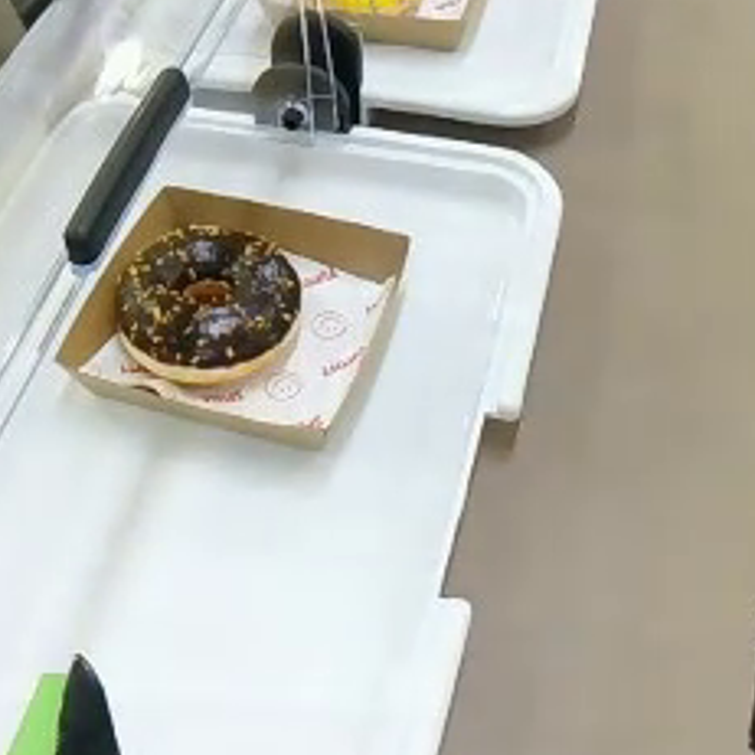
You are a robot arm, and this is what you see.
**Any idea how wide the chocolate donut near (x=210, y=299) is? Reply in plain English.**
The chocolate donut near (x=210, y=299) is approximately 8.8 cm in width.

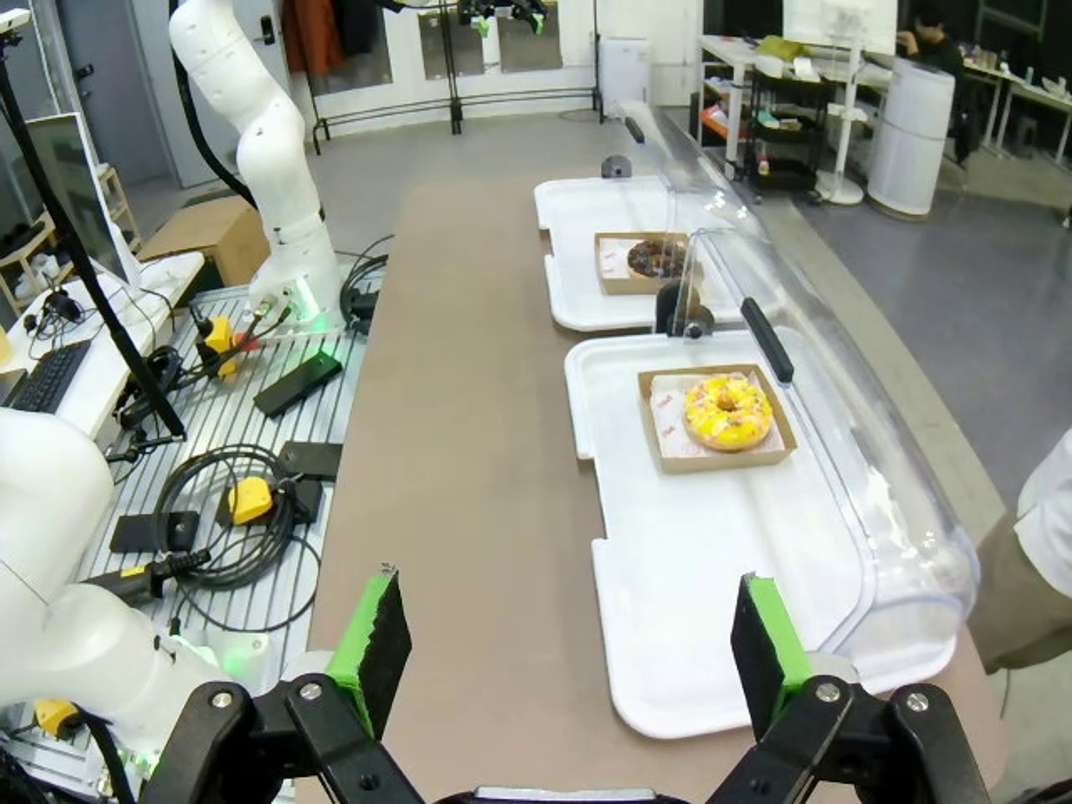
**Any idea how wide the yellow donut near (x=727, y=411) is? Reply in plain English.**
The yellow donut near (x=727, y=411) is approximately 9.1 cm in width.

